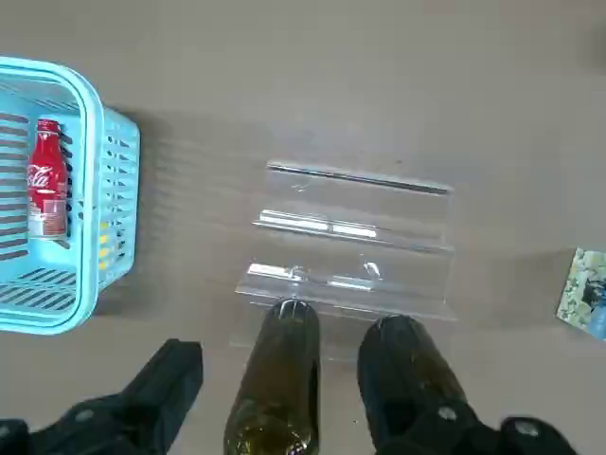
camera depth of the dark wine bottle at pixel <272, 421> (metres)	0.256
depth reading for the small red bottle at pixel <47, 171> (metres)	0.553
the small red bottle at pixel <47, 171> end-to-end length (metres)	0.182
